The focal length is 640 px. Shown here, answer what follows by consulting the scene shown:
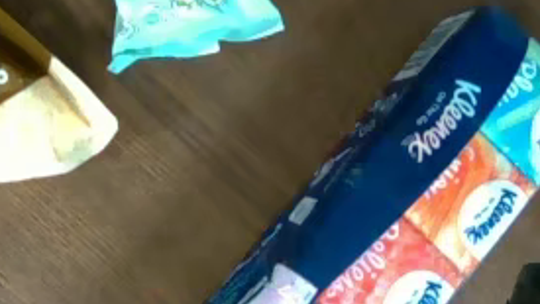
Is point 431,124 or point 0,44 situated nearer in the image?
point 0,44

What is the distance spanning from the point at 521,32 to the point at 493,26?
1.4 cm

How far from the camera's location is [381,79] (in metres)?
0.348

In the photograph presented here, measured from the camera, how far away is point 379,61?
347 mm

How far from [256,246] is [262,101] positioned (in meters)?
0.073

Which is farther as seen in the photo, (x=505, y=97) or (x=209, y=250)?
(x=209, y=250)

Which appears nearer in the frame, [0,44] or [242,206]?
[0,44]

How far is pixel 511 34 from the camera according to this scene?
1.002 feet

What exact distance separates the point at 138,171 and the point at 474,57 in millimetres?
168

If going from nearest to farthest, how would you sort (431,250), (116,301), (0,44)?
1. (0,44)
2. (431,250)
3. (116,301)

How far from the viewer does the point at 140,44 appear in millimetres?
284

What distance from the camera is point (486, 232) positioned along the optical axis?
29.9 centimetres

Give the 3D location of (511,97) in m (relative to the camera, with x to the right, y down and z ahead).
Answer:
(0.109, -0.026, 0.302)

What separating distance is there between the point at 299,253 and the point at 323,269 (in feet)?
0.038

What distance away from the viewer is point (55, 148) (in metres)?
0.281

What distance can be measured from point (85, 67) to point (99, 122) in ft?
0.131

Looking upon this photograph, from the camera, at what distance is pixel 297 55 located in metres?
0.336

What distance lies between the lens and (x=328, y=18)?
340 mm

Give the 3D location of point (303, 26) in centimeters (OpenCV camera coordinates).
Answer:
(1.7, -6.7, 33.7)

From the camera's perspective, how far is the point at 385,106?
0.317m

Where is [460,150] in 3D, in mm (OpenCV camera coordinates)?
(84, -2, 296)

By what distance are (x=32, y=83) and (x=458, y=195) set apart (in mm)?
195

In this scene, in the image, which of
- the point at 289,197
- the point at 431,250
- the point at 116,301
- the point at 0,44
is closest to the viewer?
the point at 0,44
